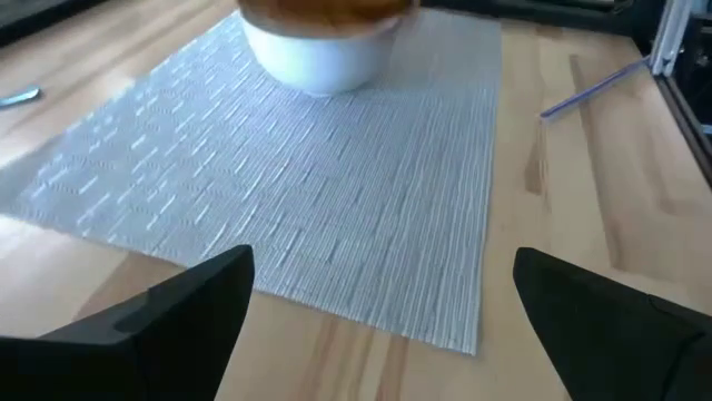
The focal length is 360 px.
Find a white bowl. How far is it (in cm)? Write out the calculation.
Position in the image: (325, 66)
Edges: (255, 54), (389, 57)
Size in the image = √((389 - 255)² + (57 - 54)²) = 134 px
Real size ≈ 12.7 cm
Depth = focal length × real size / size in the image = 360 × 12.7 / 134 = 34.1 cm
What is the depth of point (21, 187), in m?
0.283
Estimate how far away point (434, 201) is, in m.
0.286
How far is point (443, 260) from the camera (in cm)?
24.8
